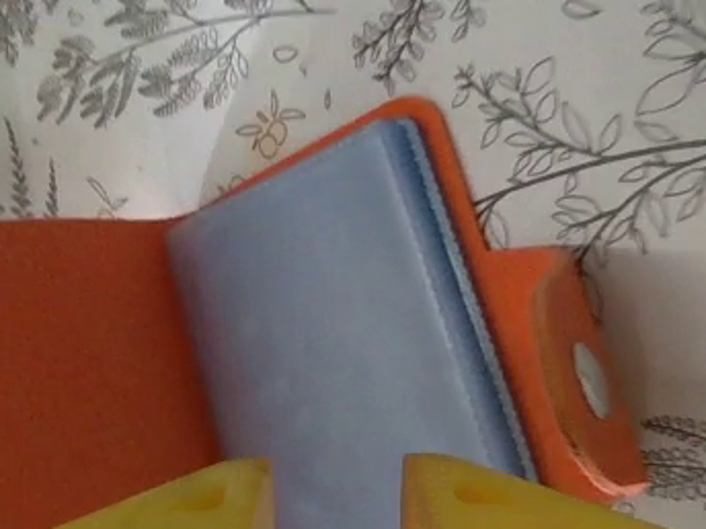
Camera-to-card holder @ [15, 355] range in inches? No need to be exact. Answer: It's about 6 inches away.
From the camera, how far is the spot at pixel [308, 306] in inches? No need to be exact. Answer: It's about 6 inches away.
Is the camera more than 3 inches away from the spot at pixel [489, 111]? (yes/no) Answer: yes
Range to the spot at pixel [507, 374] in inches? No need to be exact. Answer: Somewhere near 5 inches.
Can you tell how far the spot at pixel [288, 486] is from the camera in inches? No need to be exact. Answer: About 6 inches.
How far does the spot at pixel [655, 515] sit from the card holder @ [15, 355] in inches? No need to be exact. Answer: Around 4 inches.
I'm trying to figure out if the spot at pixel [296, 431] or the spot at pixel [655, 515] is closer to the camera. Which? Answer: The closer one is the spot at pixel [655, 515].
